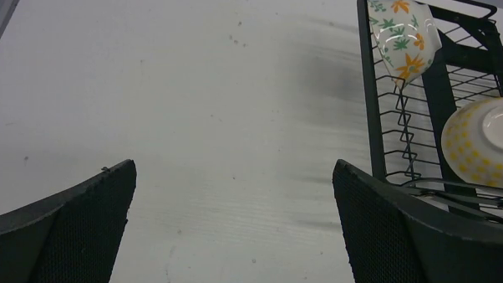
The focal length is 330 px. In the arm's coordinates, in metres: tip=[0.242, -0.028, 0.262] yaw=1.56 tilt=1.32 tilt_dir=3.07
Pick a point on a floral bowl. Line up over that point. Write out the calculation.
Floral bowl: pixel (405, 32)
Going straight down, the gripper lands at: (190, 250)
Gap right in the image ~ 0.205 m
Gap up in the image ~ 0.209 m
Image right, in the arm's axes = (cos(yaw), sin(yaw)) = (cos(1.56), sin(1.56)) = (0.011, 1.000)
Image up, in the arm's axes = (-sin(yaw), cos(yaw)) = (-1.000, 0.011)
Move = gap right * image right + gap up * image up = 0.205 * (0.011, 1.000) + 0.209 * (-1.000, 0.011) = (-0.207, 0.207) m
Target = tip + move = (0.242, -0.028) + (-0.207, 0.207) = (0.035, 0.179) m
Distance to move = sqrt((-0.207)**2 + 0.207**2) = 0.293 m
Lined up before the move (within 0.02 m)? 0.293 >= 0.02, so no
